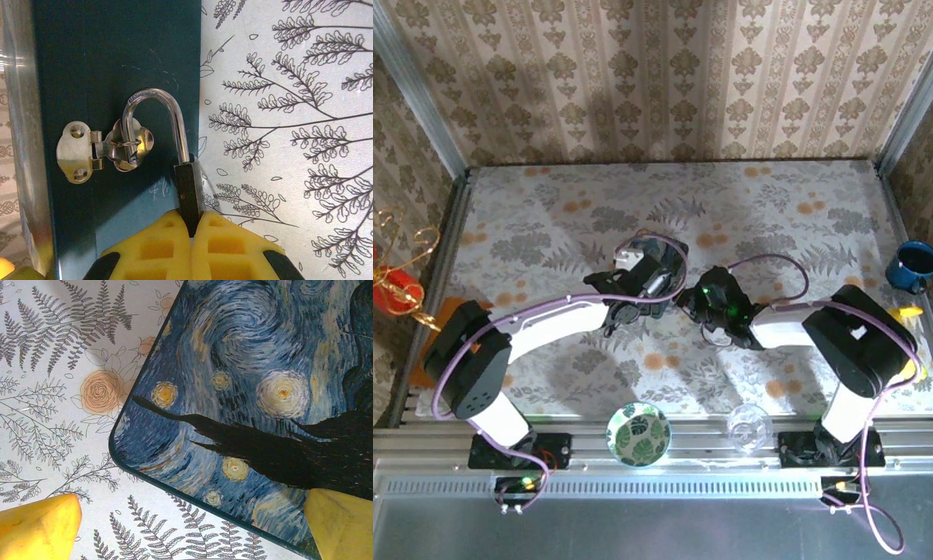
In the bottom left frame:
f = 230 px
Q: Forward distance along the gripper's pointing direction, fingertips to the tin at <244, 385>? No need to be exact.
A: 6 cm.
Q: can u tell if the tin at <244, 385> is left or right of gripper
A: Right.
